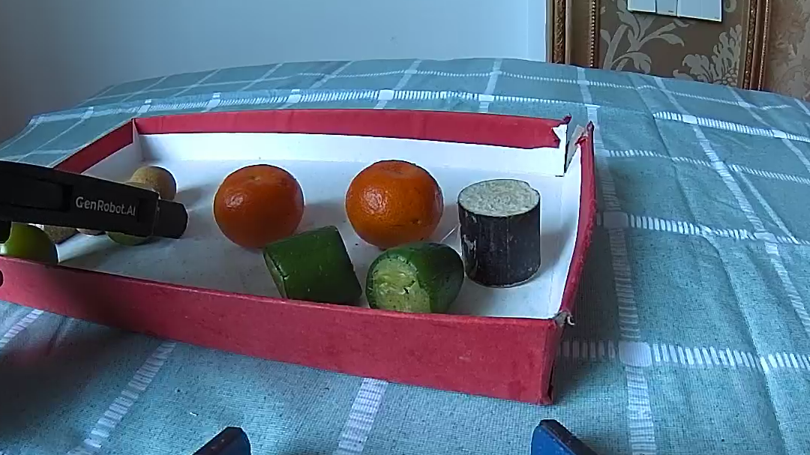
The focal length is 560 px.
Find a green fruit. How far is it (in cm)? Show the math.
Position in the image: (416, 278)
Opposite edges: (367, 277), (463, 277)
Apparent size = 463 - 367 = 96 px
Actual size ≈ 3.5 cm
Distance from the camera = focal length * actual size / apparent size = 560 * 3.5 / 96 = 20.4 cm
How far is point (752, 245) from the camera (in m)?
0.251
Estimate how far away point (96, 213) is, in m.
0.187
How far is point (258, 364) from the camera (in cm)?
20.3
